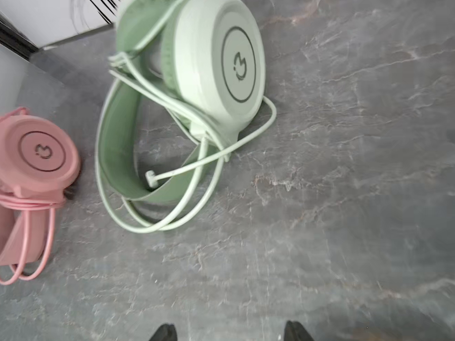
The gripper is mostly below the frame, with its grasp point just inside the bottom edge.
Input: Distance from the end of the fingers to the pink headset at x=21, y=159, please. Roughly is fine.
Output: 33 centimetres.
